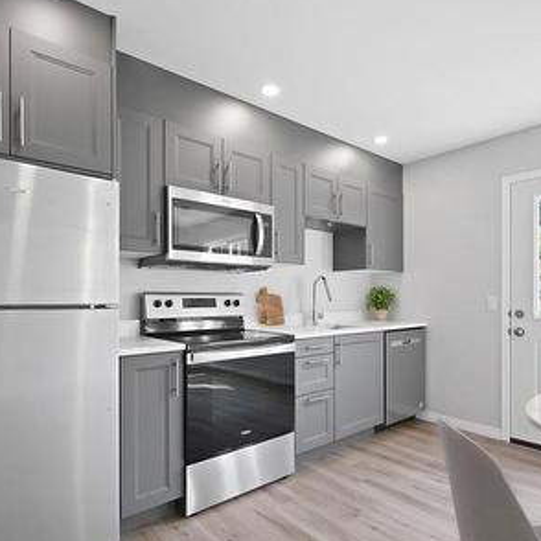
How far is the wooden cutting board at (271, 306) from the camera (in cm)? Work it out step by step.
Edges: (267, 286), (267, 325)
True size ~ 30.1 cm
Size in the image = 325 - 286 = 39 px
Focal length ~ 420 px
Depth = focal length * true size / size in the image = 420 * 30.1 / 39 = 324.2 cm
